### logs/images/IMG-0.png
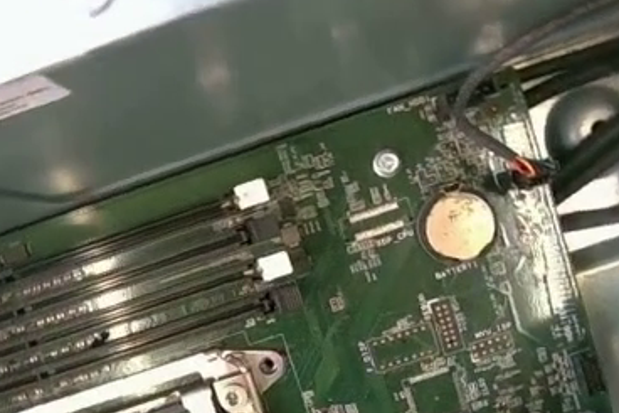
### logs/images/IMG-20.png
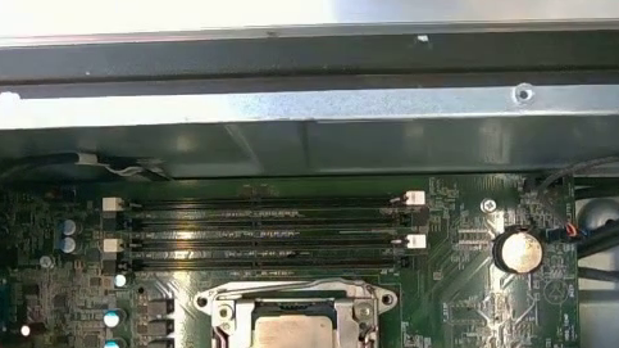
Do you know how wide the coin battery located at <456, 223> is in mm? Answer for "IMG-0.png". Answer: 21
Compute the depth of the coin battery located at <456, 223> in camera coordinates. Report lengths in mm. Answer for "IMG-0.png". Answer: 192
